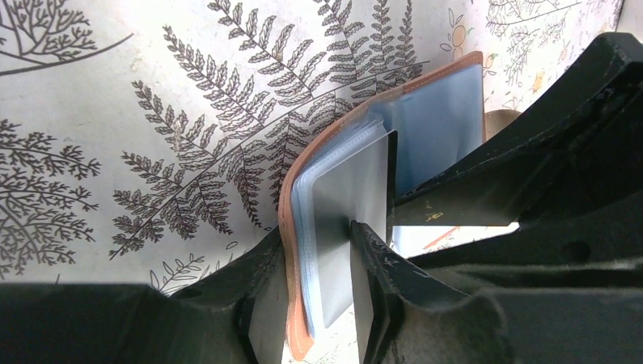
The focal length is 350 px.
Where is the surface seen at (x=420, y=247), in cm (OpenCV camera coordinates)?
(6.7, 4.4, 23.1)

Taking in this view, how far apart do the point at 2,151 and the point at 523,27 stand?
28.1cm

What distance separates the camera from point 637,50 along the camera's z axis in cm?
11.5

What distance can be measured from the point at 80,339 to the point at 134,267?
0.094 meters

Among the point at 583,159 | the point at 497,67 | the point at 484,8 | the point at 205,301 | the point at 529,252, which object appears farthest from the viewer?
the point at 497,67

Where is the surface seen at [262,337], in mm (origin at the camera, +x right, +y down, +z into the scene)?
(-13, 34, 75)

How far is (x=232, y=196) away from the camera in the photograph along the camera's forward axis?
0.130 meters

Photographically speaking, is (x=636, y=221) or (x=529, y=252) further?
(x=529, y=252)

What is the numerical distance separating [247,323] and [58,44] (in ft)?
0.270

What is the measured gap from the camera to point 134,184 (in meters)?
0.107

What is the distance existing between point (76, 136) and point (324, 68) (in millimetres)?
87

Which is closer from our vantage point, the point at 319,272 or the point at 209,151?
the point at 209,151

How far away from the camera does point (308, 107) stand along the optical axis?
5.50 inches

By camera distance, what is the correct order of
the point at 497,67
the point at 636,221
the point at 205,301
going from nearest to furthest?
the point at 205,301 → the point at 636,221 → the point at 497,67

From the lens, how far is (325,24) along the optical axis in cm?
13.4

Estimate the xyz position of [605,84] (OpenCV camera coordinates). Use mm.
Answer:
(99, -34, 118)

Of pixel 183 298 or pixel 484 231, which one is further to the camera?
pixel 484 231

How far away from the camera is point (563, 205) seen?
15.2 cm

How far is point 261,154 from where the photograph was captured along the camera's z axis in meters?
0.133

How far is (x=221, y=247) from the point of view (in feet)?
0.437

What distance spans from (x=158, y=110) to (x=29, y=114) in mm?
30

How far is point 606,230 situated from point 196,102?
13.4 cm

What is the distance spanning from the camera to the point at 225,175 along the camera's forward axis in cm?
12.5
